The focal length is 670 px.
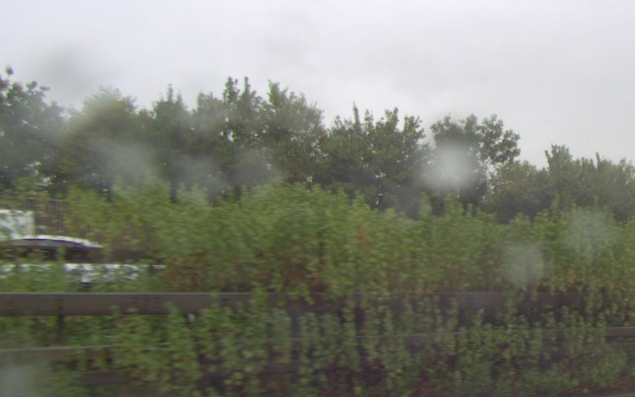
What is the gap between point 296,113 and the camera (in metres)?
32.4

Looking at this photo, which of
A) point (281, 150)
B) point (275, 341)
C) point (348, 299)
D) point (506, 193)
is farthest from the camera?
point (506, 193)

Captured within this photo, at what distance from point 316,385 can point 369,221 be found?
5.34 ft

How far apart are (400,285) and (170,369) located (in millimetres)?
2356

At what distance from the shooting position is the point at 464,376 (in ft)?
21.5

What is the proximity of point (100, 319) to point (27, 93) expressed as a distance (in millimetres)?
25626

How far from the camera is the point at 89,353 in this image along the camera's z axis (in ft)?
18.2

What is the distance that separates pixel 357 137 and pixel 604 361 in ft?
78.6

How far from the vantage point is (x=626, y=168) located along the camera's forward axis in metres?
36.3

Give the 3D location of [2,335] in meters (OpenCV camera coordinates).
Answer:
(-2.34, 1.02, 5.61)

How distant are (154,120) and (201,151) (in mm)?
2927

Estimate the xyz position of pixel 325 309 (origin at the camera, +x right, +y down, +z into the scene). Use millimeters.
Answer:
(74, 999, 6331)

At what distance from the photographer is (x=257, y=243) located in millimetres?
6722

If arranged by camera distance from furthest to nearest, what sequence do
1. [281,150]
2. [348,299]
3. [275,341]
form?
[281,150]
[348,299]
[275,341]

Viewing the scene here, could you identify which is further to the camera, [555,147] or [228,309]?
[555,147]

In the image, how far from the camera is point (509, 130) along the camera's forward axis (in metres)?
31.5

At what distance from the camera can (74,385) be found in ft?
19.1

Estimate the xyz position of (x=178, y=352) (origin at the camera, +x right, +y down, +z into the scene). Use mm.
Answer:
(-1145, 1245, 5896)

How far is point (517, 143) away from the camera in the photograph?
3126cm

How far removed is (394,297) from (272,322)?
140 centimetres

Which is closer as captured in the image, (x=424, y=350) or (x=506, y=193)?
(x=424, y=350)

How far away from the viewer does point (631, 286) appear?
7802mm

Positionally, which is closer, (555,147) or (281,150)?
(281,150)
